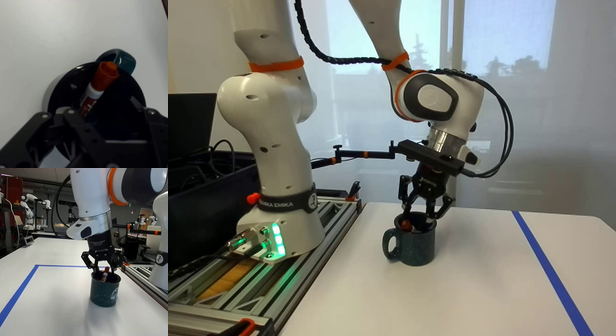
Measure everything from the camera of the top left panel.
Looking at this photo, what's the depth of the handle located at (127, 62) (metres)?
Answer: Roughly 0.19 metres
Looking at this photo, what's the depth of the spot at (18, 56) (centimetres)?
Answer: Roughly 22 centimetres
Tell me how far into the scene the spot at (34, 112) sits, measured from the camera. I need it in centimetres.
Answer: Roughly 23 centimetres
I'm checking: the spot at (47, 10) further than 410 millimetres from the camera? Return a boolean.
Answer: False
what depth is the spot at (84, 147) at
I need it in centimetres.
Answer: Roughly 8 centimetres
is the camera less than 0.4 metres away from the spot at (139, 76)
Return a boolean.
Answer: True
